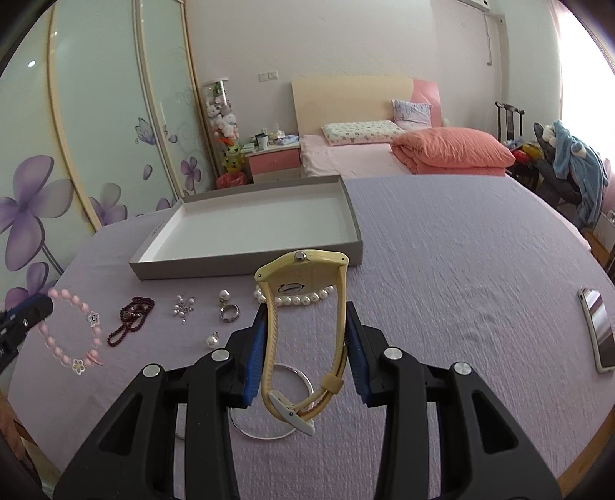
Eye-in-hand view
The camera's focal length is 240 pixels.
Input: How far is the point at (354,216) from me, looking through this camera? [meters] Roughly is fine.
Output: 0.30 m.
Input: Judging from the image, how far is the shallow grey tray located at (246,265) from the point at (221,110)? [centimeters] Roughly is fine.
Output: 202 cm.
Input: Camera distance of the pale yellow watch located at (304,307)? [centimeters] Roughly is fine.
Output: 24 cm.
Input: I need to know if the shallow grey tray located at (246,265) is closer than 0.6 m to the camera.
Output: Yes.
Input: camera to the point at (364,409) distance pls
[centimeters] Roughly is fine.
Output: 15 cm.
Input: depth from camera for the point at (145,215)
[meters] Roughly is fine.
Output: 0.49 m.
